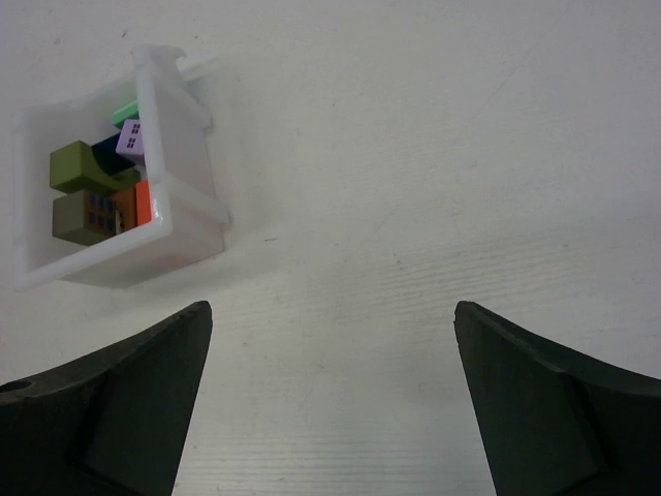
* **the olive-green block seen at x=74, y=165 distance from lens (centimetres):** 29
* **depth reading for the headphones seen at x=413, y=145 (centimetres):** Not in the image.
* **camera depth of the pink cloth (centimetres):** No pink cloth visible.
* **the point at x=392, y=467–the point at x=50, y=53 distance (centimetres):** 51
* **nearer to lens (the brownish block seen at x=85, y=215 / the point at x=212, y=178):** brownish block seen at x=85, y=215
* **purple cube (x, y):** x=131, y=137
